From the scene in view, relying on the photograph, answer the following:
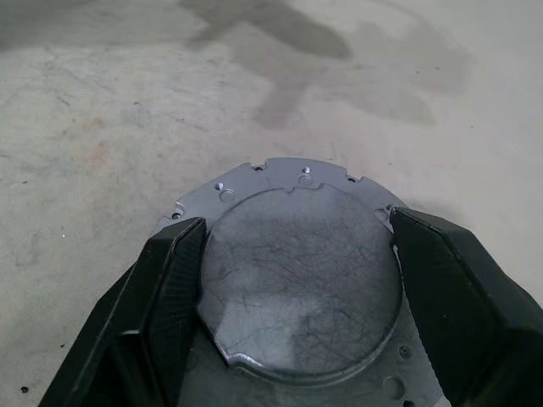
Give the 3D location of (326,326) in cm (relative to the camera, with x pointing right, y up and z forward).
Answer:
(1.5, -3.1, 8.4)

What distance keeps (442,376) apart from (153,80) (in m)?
0.17

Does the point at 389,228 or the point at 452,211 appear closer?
the point at 389,228

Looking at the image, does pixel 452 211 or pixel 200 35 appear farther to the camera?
pixel 200 35

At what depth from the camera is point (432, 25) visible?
0.758ft

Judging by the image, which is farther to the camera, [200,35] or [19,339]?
[200,35]

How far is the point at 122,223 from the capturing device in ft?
0.42

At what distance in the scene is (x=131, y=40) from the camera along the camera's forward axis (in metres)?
0.19

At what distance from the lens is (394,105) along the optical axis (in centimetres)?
18.1

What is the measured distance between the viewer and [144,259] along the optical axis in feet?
0.24

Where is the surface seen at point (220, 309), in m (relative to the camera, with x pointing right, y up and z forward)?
(-0.012, -0.028, 0.087)

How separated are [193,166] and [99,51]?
99 mm

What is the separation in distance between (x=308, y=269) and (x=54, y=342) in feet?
0.27

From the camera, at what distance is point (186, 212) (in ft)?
0.36

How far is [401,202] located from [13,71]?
197 millimetres

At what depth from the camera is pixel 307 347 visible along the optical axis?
81 mm

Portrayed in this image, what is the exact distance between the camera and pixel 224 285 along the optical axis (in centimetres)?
9.1

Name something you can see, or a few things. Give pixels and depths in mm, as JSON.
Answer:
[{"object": "round grey metal lid", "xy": [296, 280], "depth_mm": 92}]
